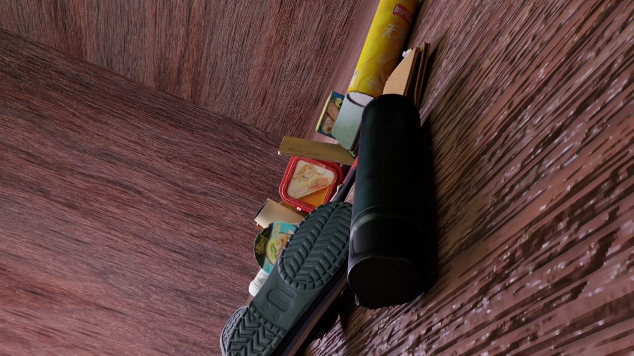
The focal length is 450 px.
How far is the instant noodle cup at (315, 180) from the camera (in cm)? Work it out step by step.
Opposite edges: (284, 172), (335, 192)
Real span ≈ 11.7 cm
Span in the image = √((335 − 284)² + (192 − 172)²) = 55 px
Depth = focal length × real span / span in the image = 450 × 11.7 / 55 = 95.7 cm
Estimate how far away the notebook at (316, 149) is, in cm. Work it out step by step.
Opposite edges: (279, 147), (354, 158)
Real span ≈ 15.5 cm
Span in the image = √((354 − 279)² + (158 − 147)²) = 76 px
Depth = focal length × real span / span in the image = 450 × 15.5 / 76 = 91.8 cm
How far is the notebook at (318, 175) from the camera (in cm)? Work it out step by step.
Opposite edges: (310, 140), (310, 211)
Real span ≈ 18.0 cm
Span in the image = 211 − 140 = 71 px
Depth = focal length × real span / span in the image = 450 × 18.0 / 71 = 114.1 cm
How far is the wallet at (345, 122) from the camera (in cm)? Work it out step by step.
Opposite edges: (345, 95), (355, 156)
Real span ≈ 12.5 cm
Span in the image = √((355 − 345)² + (156 − 95)²) = 62 px
Depth = focal length × real span / span in the image = 450 × 12.5 / 62 = 90.7 cm
